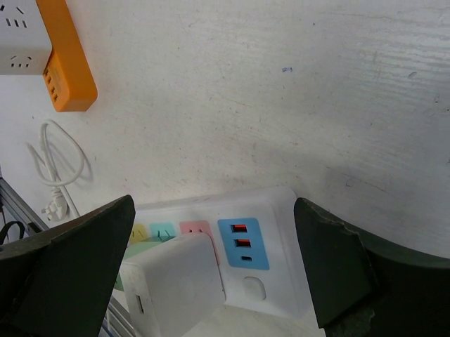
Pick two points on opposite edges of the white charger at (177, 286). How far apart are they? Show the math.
Actual size ≈ 6.2 cm
Opposite edges: (126, 300), (219, 275)
Size in the image = √((219 − 126)² + (300 − 275)²) = 96 px
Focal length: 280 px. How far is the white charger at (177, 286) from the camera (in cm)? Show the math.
Distance = focal length × actual size ÷ size in the image = 280 × 6.2 ÷ 96 = 18.1 cm
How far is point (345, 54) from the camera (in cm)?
14.5
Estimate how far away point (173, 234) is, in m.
0.22
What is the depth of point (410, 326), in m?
0.06
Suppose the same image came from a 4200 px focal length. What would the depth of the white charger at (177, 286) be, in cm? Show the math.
Distance = focal length × actual size ÷ size in the image = 4200 × 6.2 ÷ 96 = 271.2 cm
